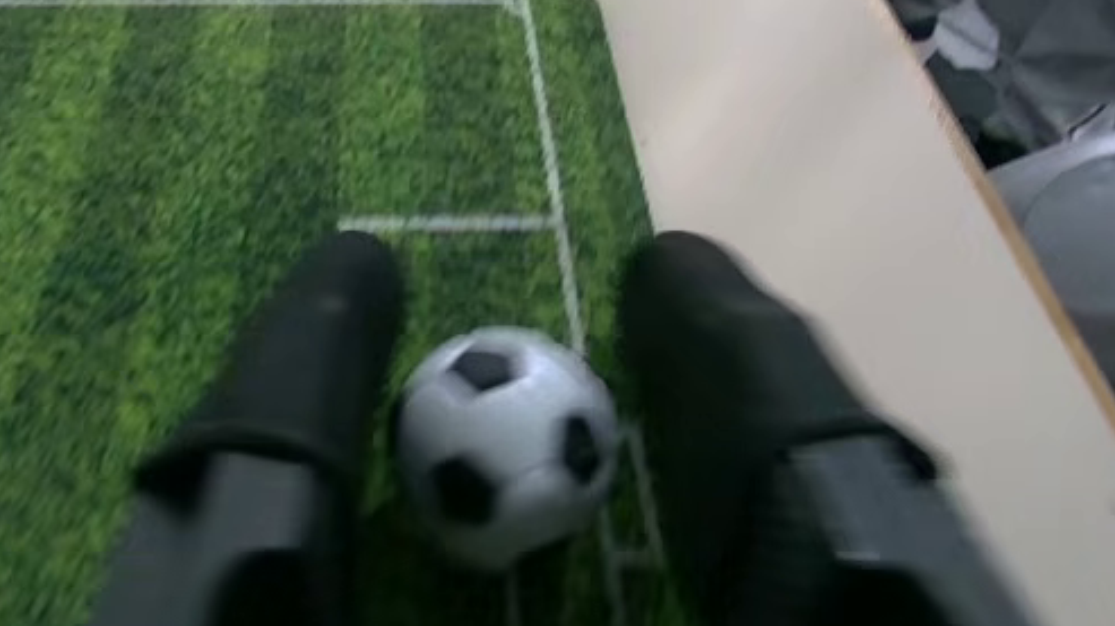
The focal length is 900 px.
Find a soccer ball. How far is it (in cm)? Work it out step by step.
Location: (503, 439)
Edges: (453, 339), (557, 539)
Span in pixels = sqrt((557 - 453)^2 + (539 - 339)^2) = 225 px
Actual span: about 2.1 cm
Distance = focal length * actual span / span in pixels = 900 * 2.1 / 225 = 8.4 cm
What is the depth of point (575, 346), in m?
0.11
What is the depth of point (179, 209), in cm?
12.4
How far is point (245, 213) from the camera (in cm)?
12.4
